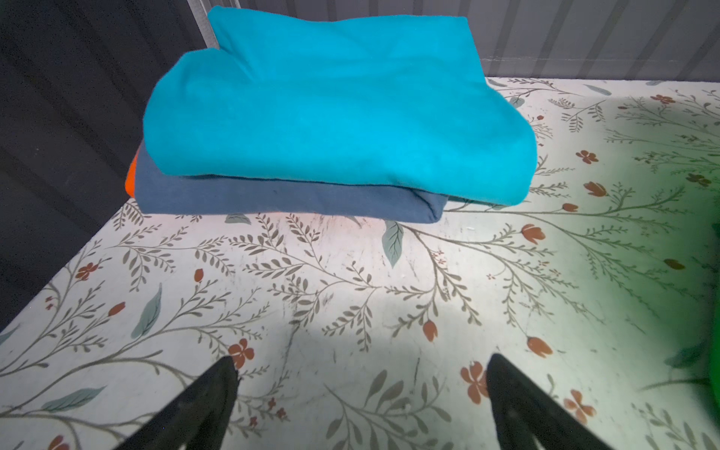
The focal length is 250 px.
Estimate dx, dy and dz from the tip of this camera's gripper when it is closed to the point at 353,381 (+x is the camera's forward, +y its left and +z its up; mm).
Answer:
(37, 3, -25)

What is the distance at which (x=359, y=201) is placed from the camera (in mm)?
170

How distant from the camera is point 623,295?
0.487ft

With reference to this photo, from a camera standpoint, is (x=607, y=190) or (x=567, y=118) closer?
(x=607, y=190)

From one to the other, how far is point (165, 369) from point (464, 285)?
17.8 cm

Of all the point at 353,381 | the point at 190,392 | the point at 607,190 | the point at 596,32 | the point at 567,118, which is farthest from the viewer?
the point at 596,32

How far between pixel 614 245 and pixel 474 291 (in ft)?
0.342

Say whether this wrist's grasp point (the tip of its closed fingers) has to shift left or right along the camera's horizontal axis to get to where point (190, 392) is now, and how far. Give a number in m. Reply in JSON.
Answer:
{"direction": "left", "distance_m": 0.049}

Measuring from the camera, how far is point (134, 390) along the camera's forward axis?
134mm

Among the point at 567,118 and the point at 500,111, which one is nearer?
the point at 500,111

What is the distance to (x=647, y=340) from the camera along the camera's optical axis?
134mm

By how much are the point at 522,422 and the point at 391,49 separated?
10.08 inches

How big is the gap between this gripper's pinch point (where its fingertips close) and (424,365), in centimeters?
5.6

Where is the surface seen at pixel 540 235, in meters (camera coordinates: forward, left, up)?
(0.176, -0.126, -0.007)

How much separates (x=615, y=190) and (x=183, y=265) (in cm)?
32.9

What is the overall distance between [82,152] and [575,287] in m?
0.401

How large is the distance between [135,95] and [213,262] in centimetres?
22.2

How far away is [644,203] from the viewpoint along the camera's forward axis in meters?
0.187

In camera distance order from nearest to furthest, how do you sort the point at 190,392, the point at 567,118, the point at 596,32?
the point at 190,392, the point at 567,118, the point at 596,32

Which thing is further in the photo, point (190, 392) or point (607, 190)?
point (607, 190)

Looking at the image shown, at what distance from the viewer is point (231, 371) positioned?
0.091m

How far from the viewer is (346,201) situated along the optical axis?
17.1 centimetres

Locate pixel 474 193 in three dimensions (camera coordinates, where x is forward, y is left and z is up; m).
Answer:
(0.154, -0.070, 0.018)

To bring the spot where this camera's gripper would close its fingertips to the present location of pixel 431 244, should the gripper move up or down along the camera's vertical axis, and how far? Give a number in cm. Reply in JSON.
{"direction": "up", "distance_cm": 3.8}

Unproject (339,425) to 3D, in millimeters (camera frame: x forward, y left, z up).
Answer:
(120, 10, -89)

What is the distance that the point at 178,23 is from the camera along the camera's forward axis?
30.9 centimetres

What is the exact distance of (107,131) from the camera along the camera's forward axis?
24.5 cm
